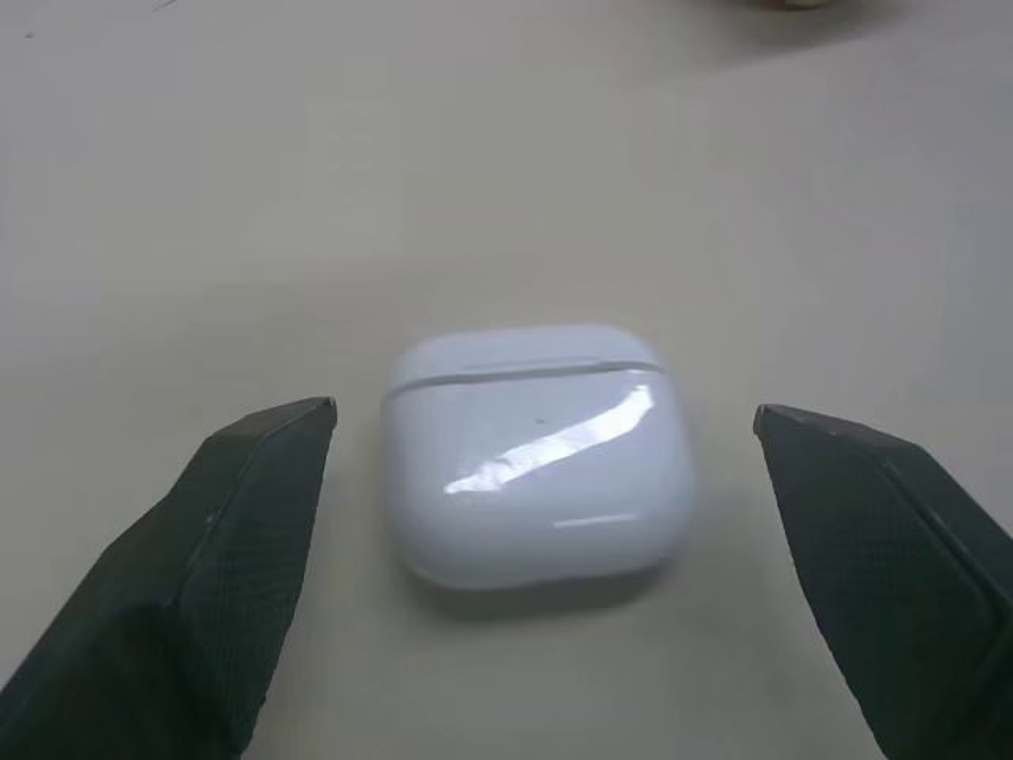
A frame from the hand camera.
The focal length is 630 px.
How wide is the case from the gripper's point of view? 4.4 cm.
